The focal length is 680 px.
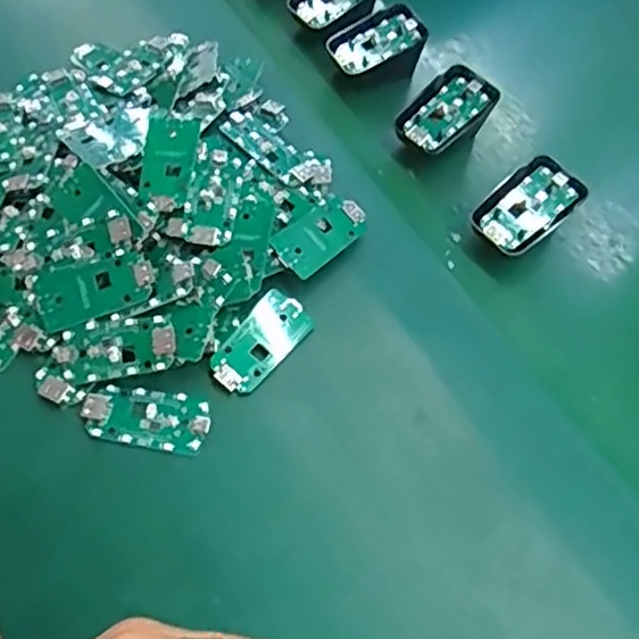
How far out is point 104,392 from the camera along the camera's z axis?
14.02 inches

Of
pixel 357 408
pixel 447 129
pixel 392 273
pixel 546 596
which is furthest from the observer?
pixel 447 129

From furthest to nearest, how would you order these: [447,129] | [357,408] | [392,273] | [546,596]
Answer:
1. [447,129]
2. [392,273]
3. [357,408]
4. [546,596]

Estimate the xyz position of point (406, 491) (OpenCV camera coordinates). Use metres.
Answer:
(0.045, 0.089, 0.350)

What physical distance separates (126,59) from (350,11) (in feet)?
0.574

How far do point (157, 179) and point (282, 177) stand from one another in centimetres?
7.6

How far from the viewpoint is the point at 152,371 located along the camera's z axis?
14.00 inches

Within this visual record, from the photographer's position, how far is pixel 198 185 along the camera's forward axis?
40.0cm

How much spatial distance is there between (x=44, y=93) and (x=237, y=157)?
0.489ft

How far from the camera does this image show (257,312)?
38.1 cm

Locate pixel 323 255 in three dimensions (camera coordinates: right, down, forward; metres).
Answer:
(0.002, -0.038, 0.402)

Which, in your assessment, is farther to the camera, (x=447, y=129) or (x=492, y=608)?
(x=447, y=129)

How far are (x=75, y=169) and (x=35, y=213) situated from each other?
3.9 cm

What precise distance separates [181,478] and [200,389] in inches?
1.89

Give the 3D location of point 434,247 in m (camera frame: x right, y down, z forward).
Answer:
(0.074, -0.046, 0.436)

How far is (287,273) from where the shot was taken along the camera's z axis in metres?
0.392

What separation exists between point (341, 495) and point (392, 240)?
0.540 ft

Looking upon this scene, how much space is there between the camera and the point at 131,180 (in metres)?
0.401

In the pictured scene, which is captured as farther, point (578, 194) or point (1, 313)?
point (578, 194)

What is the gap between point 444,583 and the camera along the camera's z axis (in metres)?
0.332

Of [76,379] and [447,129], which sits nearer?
[76,379]

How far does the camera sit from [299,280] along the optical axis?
15.46 inches

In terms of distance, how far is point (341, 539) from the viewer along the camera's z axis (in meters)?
0.339
